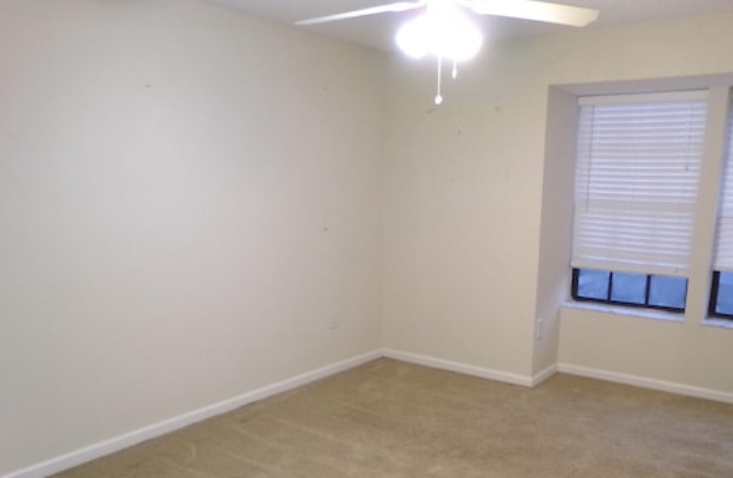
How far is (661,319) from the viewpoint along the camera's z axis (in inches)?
150

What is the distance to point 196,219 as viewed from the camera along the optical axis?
3.30 m

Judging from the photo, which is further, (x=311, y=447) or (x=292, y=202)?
(x=292, y=202)

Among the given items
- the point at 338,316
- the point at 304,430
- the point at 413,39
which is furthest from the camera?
the point at 338,316

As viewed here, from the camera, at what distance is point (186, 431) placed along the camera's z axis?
3243 mm

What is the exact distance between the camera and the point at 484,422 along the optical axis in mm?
3329

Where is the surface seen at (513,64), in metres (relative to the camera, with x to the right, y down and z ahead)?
(0.94, -1.11, 3.80)

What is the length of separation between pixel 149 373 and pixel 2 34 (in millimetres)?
1676

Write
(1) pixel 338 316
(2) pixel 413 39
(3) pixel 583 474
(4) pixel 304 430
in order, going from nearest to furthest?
1. (2) pixel 413 39
2. (3) pixel 583 474
3. (4) pixel 304 430
4. (1) pixel 338 316

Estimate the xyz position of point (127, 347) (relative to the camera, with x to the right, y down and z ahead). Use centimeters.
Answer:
(-119, 54, 305)

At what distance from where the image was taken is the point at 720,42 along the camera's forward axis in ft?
10.2

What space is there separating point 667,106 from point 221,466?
335 centimetres

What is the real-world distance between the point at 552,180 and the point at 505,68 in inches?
30.7

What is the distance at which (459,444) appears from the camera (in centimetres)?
304

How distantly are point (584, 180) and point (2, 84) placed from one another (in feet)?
11.1

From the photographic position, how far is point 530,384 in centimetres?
392

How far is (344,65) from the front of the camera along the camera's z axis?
4049mm

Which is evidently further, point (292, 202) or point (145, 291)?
point (292, 202)

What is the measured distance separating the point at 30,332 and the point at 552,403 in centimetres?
284

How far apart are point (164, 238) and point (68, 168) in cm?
57

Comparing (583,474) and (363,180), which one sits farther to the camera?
(363,180)

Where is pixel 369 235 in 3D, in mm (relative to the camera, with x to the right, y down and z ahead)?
(25, -25, 4414)

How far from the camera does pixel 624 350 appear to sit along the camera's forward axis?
395 cm
